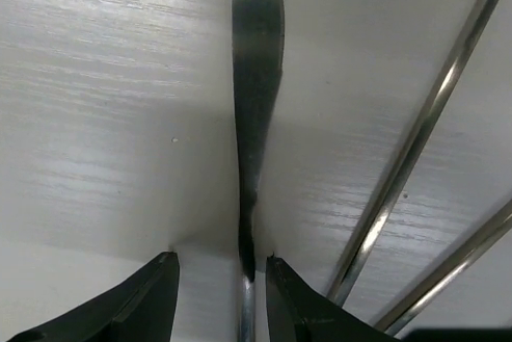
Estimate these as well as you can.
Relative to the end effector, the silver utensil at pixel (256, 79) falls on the right.
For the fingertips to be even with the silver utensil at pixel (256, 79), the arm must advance 24 mm.
